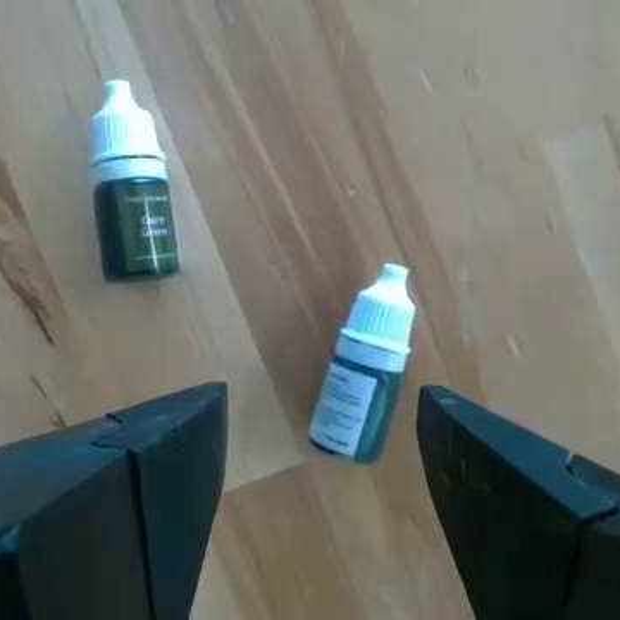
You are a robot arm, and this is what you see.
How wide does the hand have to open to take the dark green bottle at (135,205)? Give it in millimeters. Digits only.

19

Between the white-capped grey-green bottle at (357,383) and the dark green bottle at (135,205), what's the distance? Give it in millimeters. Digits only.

67

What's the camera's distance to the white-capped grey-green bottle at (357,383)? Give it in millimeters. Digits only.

131

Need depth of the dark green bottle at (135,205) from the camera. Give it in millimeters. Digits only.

131

